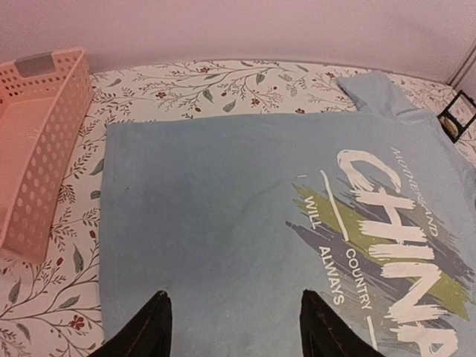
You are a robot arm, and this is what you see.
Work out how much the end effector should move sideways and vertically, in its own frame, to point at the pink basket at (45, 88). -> 31.2 centimeters to the left, 7.8 centimeters up.
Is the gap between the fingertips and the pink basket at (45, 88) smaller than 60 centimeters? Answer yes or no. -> Yes.
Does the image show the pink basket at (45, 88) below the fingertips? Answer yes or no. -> No.
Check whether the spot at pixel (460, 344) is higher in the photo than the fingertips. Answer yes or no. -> No.
